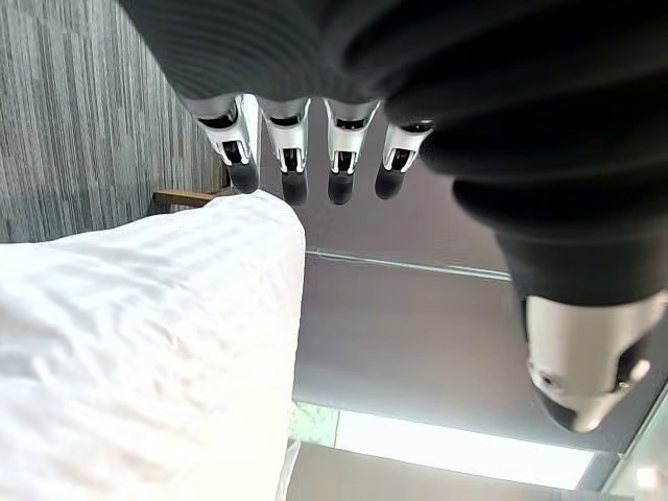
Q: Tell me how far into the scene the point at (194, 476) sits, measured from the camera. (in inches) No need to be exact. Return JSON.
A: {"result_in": 18}
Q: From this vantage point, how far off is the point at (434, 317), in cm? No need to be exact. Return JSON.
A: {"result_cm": 174}
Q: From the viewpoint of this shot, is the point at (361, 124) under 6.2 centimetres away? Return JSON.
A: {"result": false}
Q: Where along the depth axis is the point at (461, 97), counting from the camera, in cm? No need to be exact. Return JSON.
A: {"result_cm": 6}
